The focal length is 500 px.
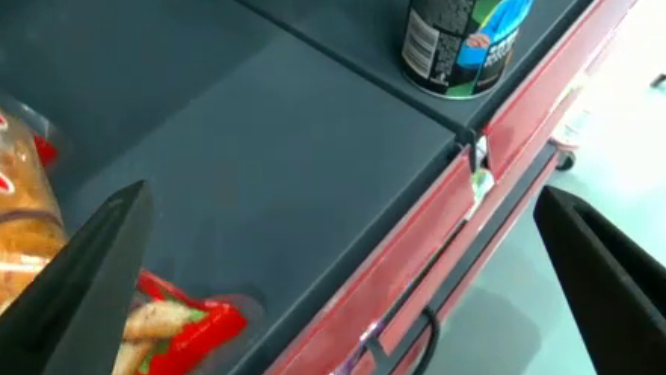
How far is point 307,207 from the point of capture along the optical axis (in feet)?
0.86

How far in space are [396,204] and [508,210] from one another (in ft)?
3.49

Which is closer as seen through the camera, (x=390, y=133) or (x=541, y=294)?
(x=390, y=133)

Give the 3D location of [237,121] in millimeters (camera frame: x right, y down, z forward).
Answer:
(-56, -38, 294)

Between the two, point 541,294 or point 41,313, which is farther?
point 541,294

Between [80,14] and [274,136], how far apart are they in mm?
174

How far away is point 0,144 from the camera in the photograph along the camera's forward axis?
0.598ft

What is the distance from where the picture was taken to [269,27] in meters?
0.34

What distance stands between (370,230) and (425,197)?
0.112 feet

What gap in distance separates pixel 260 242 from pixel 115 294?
0.501 ft

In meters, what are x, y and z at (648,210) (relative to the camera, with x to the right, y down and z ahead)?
(0.857, 0.067, 1.385)

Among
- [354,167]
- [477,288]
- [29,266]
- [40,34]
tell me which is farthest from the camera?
[477,288]

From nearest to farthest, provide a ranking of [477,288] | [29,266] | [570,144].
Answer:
[29,266]
[477,288]
[570,144]

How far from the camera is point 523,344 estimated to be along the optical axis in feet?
3.84

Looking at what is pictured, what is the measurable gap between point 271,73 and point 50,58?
14.3 cm

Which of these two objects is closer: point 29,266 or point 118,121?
point 29,266

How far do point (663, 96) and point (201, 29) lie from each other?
1757mm

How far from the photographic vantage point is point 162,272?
0.24 metres

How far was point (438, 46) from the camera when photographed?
11.20 inches

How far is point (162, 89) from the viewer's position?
30.5 cm

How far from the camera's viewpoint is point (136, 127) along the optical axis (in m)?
0.29

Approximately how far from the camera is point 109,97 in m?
0.30

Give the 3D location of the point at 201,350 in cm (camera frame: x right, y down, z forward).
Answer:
(-5.8, 7.1, 21.1)
